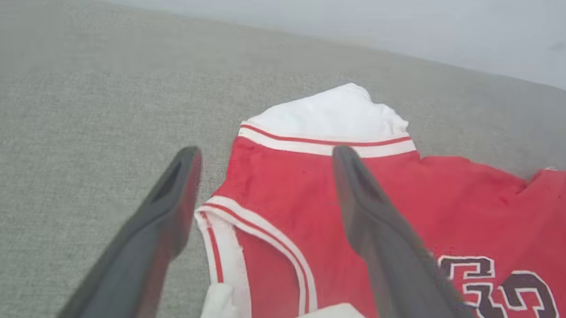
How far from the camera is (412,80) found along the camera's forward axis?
443 mm

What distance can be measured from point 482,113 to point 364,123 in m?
0.215

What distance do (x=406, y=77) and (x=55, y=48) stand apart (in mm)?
413

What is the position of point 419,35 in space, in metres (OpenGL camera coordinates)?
(0.281, 0.257, -0.671)

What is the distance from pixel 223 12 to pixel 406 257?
2.012 ft

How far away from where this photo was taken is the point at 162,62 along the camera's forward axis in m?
0.340

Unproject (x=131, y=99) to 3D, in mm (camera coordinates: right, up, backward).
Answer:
(-136, 54, -294)

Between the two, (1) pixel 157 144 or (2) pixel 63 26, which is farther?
(2) pixel 63 26

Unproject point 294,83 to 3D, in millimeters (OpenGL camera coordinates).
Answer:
(12, 86, -369)

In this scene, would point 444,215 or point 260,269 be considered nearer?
point 260,269

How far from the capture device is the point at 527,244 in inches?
11.40

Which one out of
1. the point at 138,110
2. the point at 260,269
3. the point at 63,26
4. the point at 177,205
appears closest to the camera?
the point at 177,205

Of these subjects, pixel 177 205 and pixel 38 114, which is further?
pixel 38 114

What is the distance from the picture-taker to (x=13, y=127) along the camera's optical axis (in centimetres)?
24.7

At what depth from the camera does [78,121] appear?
26.5cm

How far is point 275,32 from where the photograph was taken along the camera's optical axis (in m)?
0.444

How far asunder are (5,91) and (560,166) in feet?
1.927

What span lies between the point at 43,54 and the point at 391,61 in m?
0.420

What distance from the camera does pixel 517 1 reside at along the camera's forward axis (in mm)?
627

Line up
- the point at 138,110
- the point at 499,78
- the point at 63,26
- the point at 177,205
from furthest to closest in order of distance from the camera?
1. the point at 499,78
2. the point at 63,26
3. the point at 138,110
4. the point at 177,205

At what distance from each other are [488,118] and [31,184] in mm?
487

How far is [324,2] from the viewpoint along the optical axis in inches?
23.49

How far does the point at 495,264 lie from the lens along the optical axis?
0.274 meters
